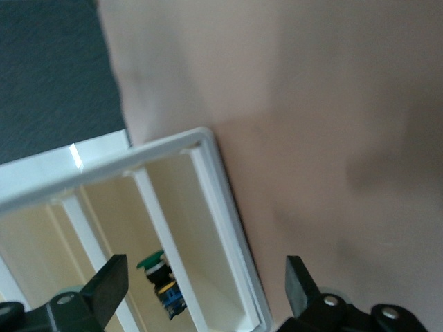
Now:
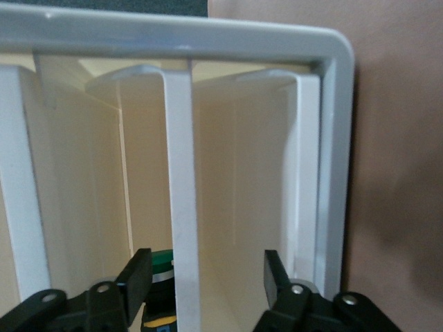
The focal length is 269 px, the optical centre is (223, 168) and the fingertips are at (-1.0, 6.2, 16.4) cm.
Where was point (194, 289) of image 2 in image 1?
[182, 269]
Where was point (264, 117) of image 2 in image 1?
[182, 164]
